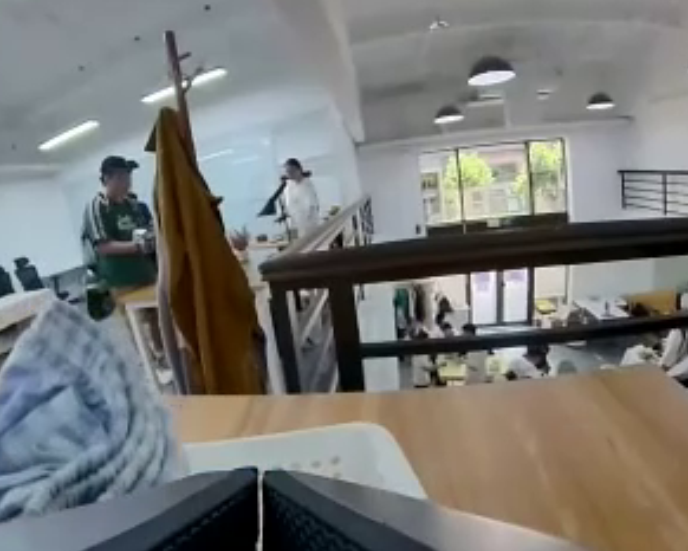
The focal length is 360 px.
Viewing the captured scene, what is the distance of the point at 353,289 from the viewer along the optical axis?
785mm

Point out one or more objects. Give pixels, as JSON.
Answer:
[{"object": "clothes", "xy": [57, 422]}]

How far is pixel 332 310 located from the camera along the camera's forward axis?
0.791 meters

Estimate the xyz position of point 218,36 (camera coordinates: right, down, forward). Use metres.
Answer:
(-1.514, -3.218, 4.069)

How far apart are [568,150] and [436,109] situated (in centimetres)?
268.5

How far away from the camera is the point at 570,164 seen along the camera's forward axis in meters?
6.447

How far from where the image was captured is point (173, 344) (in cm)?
104.5

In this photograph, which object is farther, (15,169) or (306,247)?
(15,169)

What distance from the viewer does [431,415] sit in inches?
24.33

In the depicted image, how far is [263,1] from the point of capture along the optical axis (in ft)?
11.834

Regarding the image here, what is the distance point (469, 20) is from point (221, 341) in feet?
18.350

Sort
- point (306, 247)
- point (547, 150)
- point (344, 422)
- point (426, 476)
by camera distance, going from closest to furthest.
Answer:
point (426, 476), point (344, 422), point (306, 247), point (547, 150)

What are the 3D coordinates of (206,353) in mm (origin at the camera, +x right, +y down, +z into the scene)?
(-358, 208, 878)

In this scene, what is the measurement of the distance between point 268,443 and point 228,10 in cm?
483.1

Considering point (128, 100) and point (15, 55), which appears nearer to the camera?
point (15, 55)

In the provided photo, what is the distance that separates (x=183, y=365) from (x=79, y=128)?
501.4cm

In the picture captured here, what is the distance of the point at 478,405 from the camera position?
635 mm

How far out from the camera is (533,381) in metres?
0.689
